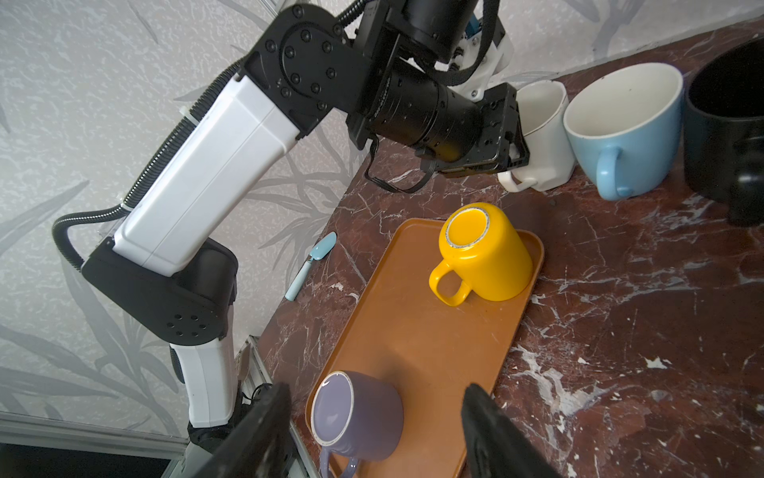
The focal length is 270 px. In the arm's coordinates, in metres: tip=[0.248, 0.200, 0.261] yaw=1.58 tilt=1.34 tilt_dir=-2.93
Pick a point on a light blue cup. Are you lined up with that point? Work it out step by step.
Light blue cup: pixel (622, 140)
Where the gripper would land if it went straight down: (562, 472)
Error right in the image ≈ 0.168 m
Error up in the image ≈ 0.193 m
Image right, in the arm's axes = (cos(yaw), sin(yaw)) = (cos(1.58), sin(1.58)) = (-0.009, 1.000)
Image up, in the arm's axes = (-sin(yaw), cos(yaw)) = (-1.000, -0.009)
Move = error right * image right + error up * image up = 0.168 * (-0.009, 1.000) + 0.193 * (-1.000, -0.009) = (-0.195, 0.166) m
Goal = tip + move = (0.248, 0.200) + (-0.195, 0.166) = (0.053, 0.366) m
Length of the move = sqrt((-0.195)^2 + 0.166^2) = 0.256 m
Lined up (within 0.02 m)? 0.256 >= 0.02, so no
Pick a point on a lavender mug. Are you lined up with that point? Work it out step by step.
Lavender mug: pixel (356, 414)
Where the gripper would land if it went straight down: (562, 472)
Error right in the image ≈ -0.165 m
Error up in the image ≈ 0.056 m
Image right, in the arm's axes = (cos(yaw), sin(yaw)) = (cos(1.58), sin(1.58)) = (-0.009, 1.000)
Image up, in the arm's axes = (-sin(yaw), cos(yaw)) = (-1.000, -0.009)
Move = error right * image right + error up * image up = -0.165 * (-0.009, 1.000) + 0.056 * (-1.000, -0.009) = (-0.055, -0.166) m
Goal = tip + move = (0.248, 0.200) + (-0.055, -0.166) = (0.193, 0.034) m
Length of the move = sqrt((-0.055)^2 + (-0.166)^2) = 0.175 m
Lined up (within 0.02 m)? 0.175 >= 0.02, so no
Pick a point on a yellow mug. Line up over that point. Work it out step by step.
Yellow mug: pixel (484, 251)
Where the gripper would land if it went straight down: (562, 472)
Error right in the image ≈ 0.024 m (measured parallel to the ground, though from here the point appears left of the landing spot)
Error up in the image ≈ 0.159 m
Image right, in the arm's axes = (cos(yaw), sin(yaw)) = (cos(1.58), sin(1.58)) = (-0.009, 1.000)
Image up, in the arm's axes = (-sin(yaw), cos(yaw)) = (-1.000, -0.009)
Move = error right * image right + error up * image up = 0.024 * (-0.009, 1.000) + 0.159 * (-1.000, -0.009) = (-0.159, 0.023) m
Goal = tip + move = (0.248, 0.200) + (-0.159, 0.023) = (0.089, 0.223) m
Length of the move = sqrt((-0.159)^2 + 0.023^2) = 0.161 m
Lined up already (within 0.02 m)? 0.161 >= 0.02, so no
